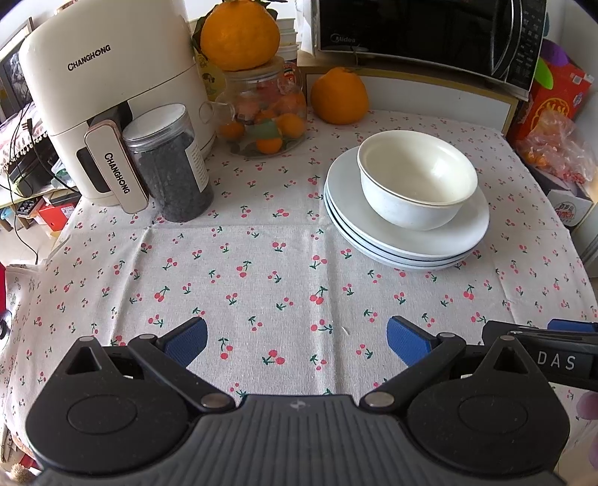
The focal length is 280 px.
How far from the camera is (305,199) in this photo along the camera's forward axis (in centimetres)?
30.3

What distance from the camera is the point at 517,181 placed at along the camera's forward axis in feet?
1.081

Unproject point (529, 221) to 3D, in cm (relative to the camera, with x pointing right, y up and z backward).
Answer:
(31.8, 4.5, -28.0)

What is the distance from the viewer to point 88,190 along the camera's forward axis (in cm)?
28.7

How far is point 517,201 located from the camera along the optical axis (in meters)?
0.305

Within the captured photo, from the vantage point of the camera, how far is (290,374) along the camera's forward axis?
0.640 ft

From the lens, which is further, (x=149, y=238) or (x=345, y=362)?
(x=149, y=238)

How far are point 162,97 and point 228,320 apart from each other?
246 mm

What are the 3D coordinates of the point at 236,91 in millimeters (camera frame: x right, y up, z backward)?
(-75, 203, -298)

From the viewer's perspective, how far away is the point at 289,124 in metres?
0.345

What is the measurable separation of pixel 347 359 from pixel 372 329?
3.3cm

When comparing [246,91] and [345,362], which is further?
[246,91]

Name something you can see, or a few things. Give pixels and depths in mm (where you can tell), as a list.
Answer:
- white air fryer (108, 93): 204 mm
- microwave (426, 29)
- white bowl (417, 179): 257 mm

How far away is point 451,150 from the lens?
23.2 centimetres

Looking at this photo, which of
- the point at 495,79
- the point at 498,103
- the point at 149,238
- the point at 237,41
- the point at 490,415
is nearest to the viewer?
the point at 490,415

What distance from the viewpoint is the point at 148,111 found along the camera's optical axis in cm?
23.9

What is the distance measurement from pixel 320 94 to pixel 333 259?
0.277 meters

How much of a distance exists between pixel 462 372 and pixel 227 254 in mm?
227
